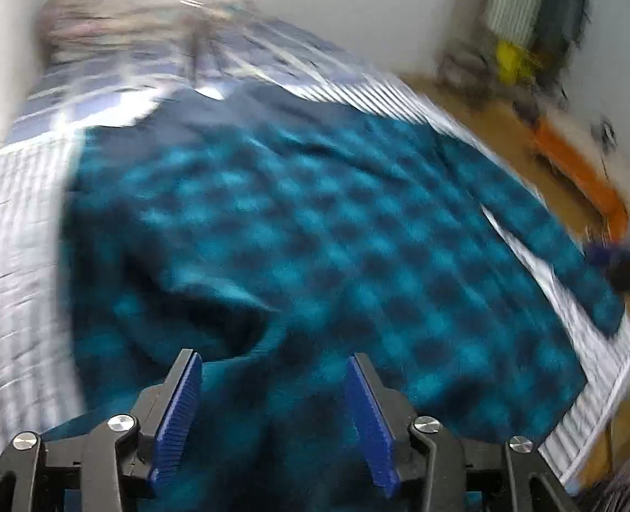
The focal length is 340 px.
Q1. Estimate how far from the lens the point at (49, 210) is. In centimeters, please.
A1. approximately 32.4 centimeters

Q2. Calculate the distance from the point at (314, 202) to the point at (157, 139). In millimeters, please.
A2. approximately 246 millimeters

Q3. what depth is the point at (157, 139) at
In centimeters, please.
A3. approximately 42.3 centimeters

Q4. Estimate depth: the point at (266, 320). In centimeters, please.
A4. approximately 27.5 centimeters

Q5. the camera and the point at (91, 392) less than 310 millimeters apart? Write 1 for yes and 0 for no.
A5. 1

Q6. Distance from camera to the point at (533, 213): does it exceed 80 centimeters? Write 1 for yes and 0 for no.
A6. 0

